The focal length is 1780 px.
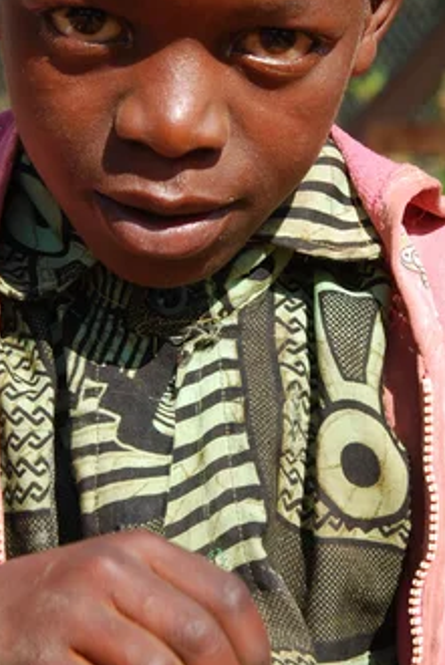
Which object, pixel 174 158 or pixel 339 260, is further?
pixel 339 260

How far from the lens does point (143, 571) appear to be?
1444mm

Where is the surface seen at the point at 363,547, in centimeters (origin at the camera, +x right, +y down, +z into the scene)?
(15, 22, 186)

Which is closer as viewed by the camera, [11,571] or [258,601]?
[11,571]

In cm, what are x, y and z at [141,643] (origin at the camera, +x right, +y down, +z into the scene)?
(-6, 25, 141)

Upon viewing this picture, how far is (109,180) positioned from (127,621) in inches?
17.8

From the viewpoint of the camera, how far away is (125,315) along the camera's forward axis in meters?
1.89

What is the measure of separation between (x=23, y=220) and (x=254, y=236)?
0.84ft

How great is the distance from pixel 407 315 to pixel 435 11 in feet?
21.3

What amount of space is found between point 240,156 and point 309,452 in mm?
361

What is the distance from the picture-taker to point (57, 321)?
74.5 inches

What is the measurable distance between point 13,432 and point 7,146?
336 mm

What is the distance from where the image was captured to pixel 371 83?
9819 mm

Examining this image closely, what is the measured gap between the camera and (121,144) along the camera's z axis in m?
1.66

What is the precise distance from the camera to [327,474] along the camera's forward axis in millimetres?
1865

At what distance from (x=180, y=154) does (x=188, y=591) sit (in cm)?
42

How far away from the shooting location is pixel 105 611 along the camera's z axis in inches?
56.3

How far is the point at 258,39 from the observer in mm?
1677

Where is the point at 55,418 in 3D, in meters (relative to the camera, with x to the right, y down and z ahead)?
(-0.17, 0.09, 1.86)

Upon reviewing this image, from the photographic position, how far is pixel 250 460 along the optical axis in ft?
6.10

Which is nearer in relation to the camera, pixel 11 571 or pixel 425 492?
pixel 11 571
